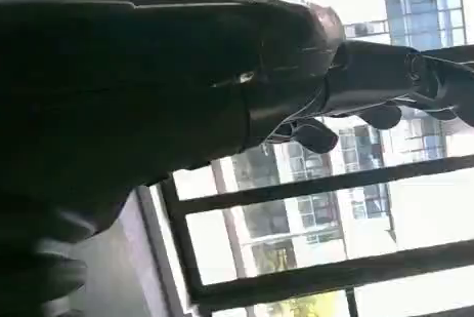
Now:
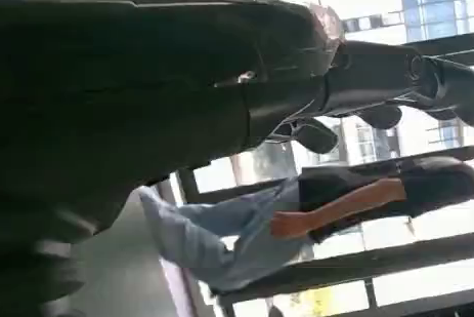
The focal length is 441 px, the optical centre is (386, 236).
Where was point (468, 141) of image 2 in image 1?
[451, 150]
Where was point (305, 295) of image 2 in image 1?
[285, 305]
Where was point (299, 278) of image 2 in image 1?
[279, 287]
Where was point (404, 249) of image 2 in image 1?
[387, 259]
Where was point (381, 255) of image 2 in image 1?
[363, 265]
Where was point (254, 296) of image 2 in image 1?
[234, 305]
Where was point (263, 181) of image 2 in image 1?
[245, 188]
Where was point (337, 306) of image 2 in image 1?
[316, 315]
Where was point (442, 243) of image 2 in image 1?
[424, 253]
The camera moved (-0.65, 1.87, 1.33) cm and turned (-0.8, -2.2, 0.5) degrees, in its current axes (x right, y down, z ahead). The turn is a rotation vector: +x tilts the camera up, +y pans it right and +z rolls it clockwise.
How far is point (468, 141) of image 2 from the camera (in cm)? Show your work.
Same point in image 1: (451, 150)
Lens distortion: small
With the camera's turn undone = (451, 150) rotated by (0.8, 2.2, -0.5) degrees = (468, 142)
Shift in y = 142 - 141 = 1 px, too small to triangulate
Estimated depth ≈ 264.6 cm
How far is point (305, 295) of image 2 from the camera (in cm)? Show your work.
Same point in image 1: (285, 305)
Lens distortion: small
With the camera's turn undone = (285, 305) rotated by (0.8, 2.2, -0.5) degrees = (303, 299)
Shift in y = 299 - 295 = 4 px, too small to triangulate
Estimated depth ≈ 289.1 cm
